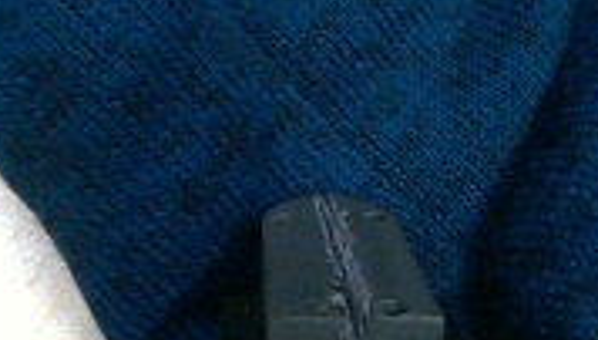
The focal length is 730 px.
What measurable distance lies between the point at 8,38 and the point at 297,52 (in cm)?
4.1

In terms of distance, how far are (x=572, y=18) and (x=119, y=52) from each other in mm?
88

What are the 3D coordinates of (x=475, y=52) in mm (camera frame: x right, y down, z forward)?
(28, -19, 120)

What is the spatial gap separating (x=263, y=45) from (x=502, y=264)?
46 millimetres

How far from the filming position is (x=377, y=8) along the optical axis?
11.8 centimetres

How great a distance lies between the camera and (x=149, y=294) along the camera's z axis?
0.300ft

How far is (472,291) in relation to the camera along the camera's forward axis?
0.105m

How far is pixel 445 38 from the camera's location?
0.119 metres

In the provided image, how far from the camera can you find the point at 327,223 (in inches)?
3.69

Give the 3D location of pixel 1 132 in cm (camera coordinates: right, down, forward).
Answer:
(-4.0, -0.5, 9.6)

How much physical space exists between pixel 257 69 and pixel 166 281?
0.033m

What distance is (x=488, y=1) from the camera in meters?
0.125

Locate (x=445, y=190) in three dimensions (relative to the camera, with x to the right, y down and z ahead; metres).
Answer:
(0.021, 0.003, 0.107)

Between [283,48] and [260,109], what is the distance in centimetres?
1.3

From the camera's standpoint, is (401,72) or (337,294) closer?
(337,294)

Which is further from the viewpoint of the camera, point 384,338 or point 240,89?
point 240,89

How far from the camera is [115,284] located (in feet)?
0.300

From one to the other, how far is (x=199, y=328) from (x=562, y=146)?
0.061m

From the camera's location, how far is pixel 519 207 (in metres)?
0.107

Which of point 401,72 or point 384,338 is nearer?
point 384,338

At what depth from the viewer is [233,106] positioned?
10.0 cm
